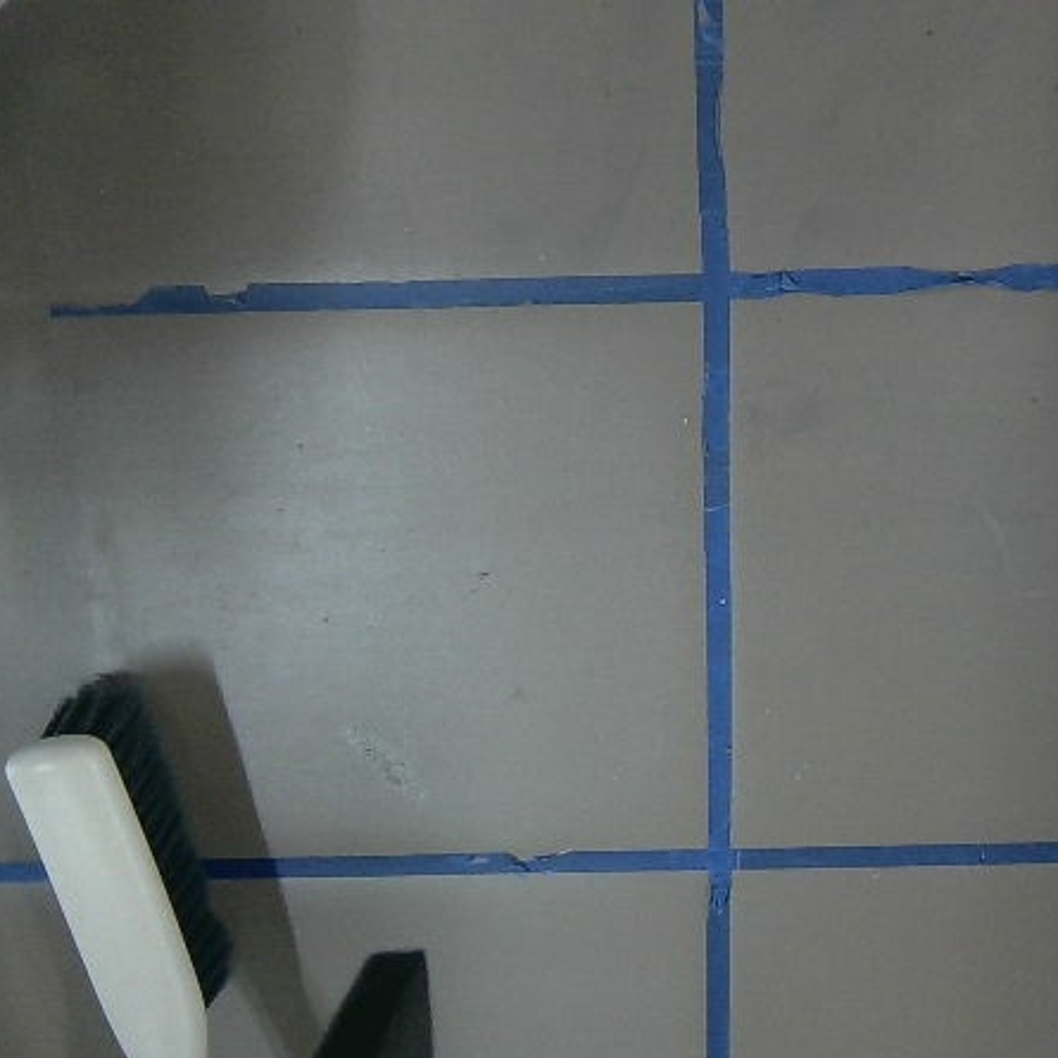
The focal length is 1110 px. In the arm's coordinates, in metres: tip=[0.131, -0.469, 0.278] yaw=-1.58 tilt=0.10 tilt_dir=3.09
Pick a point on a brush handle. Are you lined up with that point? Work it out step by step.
Brush handle: pixel (77, 807)
Where the gripper would land: (708, 565)
Offset right in the picture ≈ -0.235 m
Offset up in the picture ≈ -0.073 m
Picture right, in the arm's axes = (cos(yaw), sin(yaw)) = (cos(-1.58), sin(-1.58)) = (-0.009, -1.000)
Picture up, in the arm's axes = (-sin(yaw), cos(yaw)) = (1.000, -0.009)
Move = offset right × picture right + offset up × picture up = -0.235 × (-0.009, -1.000) + (-0.073) × (1.000, -0.009) = (-0.071, 0.236) m
New position = tip + move = (0.131, -0.469) + (-0.071, 0.236) = (0.060, -0.233) m
Distance to move = √((-0.071)² + 0.236²) = 0.246 m
Lined up (within 0.02 m)? 0.246 ≥ 0.02, so no
